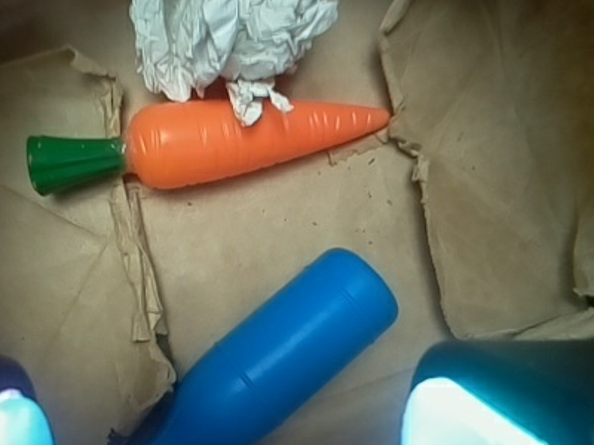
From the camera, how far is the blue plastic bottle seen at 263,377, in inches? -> Looks like 6.0 in.
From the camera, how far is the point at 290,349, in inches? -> Looks like 6.1 in.
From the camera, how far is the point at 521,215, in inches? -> Looks like 7.9 in.
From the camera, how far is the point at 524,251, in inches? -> Looks like 7.9 in.
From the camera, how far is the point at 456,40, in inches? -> Looks like 7.6 in.
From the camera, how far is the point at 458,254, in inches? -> Looks like 7.5 in.
